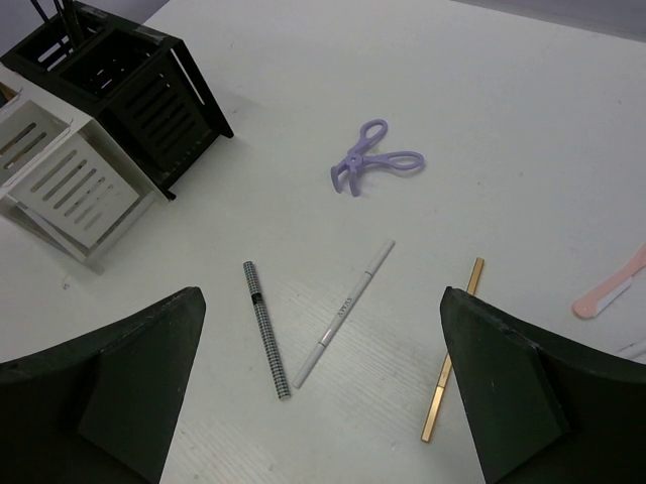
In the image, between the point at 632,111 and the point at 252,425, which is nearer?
the point at 252,425

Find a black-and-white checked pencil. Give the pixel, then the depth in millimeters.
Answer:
(264, 328), 341 millimeters

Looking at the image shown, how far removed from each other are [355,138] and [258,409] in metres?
0.28

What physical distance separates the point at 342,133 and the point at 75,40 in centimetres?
31.0

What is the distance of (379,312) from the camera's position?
335mm

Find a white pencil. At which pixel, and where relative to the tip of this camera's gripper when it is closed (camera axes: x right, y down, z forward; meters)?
[343, 315], offset (0.020, 0.042, 0.187)

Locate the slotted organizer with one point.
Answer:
(71, 182)

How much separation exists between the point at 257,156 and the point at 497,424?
0.39m

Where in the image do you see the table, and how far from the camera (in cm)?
[505, 121], 40.0 cm

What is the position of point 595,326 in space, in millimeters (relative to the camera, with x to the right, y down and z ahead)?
(207, 65, 296)

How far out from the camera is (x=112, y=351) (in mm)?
87

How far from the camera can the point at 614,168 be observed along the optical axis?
35.2cm

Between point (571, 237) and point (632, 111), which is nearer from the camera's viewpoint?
point (571, 237)

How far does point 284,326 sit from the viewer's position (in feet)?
1.13

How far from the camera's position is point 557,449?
0.242 ft

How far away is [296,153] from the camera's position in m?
0.44

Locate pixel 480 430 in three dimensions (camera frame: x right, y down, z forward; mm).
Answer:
(45, 53, 110)

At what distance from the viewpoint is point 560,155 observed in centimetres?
36.9

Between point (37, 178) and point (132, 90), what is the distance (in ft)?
0.36

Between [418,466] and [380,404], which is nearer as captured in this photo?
[418,466]

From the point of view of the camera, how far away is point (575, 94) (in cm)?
39.9

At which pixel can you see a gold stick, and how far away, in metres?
(438, 397), 0.291 metres
